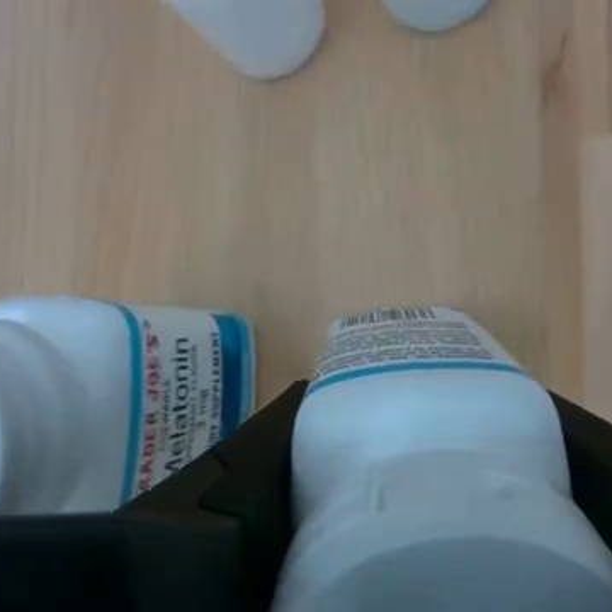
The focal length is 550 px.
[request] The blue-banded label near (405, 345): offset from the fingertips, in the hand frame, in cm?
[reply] left 0.3 centimetres; up 1.8 centimetres; back 1.1 centimetres
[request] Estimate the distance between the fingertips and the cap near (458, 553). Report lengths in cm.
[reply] 5.5 centimetres
